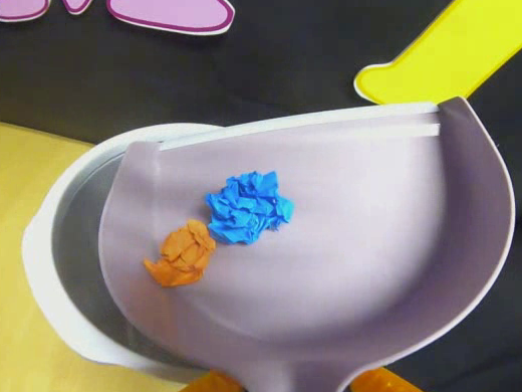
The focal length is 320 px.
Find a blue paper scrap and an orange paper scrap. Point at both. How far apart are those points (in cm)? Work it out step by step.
Blue paper scrap: pixel (248, 206), depth ≈ 16.9 cm
Orange paper scrap: pixel (182, 254), depth ≈ 16.9 cm
Offset in the image plane ≈ 4.8 cm
Depth offset = 16.9 - 16.9 = 0.0 cm
Total distance = √(offset in the image plane² + depth offset²) = √(4.8² + 0.0²) = 4.8 cm
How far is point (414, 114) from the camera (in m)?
0.17
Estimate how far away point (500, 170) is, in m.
0.13
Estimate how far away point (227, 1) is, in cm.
23.7
